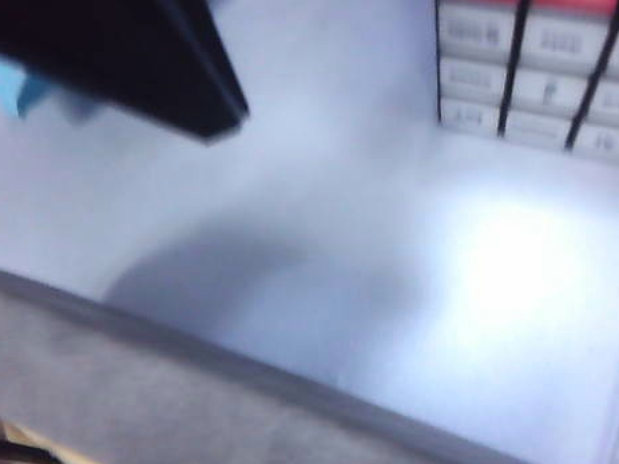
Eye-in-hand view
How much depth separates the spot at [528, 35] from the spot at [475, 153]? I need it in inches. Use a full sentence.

The front-to-back separation from the spot at [528, 35] back to the spot at [475, 153] is 1.7in.

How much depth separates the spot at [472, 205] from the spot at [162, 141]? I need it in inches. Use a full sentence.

The front-to-back separation from the spot at [472, 205] back to the spot at [162, 141] is 1.3in.

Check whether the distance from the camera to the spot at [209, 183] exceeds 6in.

Yep.

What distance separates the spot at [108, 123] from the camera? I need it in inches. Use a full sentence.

Judging by eye, the spot at [108, 123] is 8.3in from the camera.

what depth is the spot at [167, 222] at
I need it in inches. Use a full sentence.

From the viewpoint of this photo, the spot at [167, 222] is 7.5in away.

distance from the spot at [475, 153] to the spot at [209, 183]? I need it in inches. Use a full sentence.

A straight line from the spot at [475, 153] to the spot at [209, 183] would be 3.2in long.

